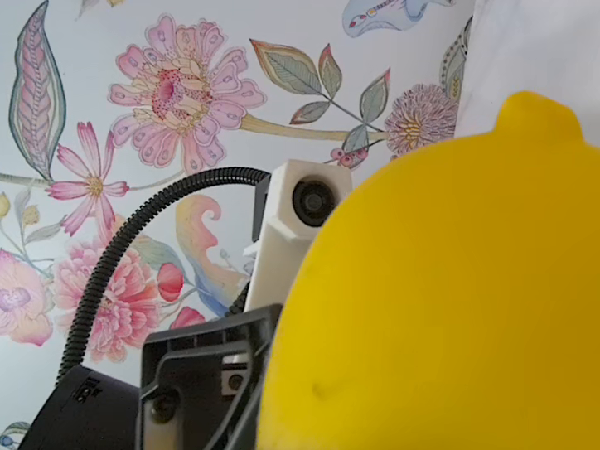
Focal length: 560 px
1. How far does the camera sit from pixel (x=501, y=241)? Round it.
7 cm.
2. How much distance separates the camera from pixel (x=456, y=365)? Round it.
7 cm.
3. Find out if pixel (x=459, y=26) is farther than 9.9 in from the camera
Yep.
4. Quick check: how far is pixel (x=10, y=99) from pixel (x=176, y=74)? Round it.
16 cm.
